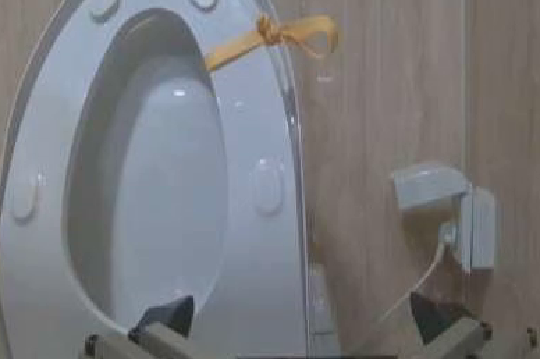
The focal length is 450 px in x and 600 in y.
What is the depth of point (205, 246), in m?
0.593
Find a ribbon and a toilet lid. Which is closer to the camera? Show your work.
Ribbon: at (269, 32), depth ≈ 54.4 cm
Toilet lid: at (151, 170), depth ≈ 60.9 cm
Compare the depths: 54.4 < 60.9
Closer to the camera: ribbon
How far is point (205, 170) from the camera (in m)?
0.601
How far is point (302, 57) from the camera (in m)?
0.860
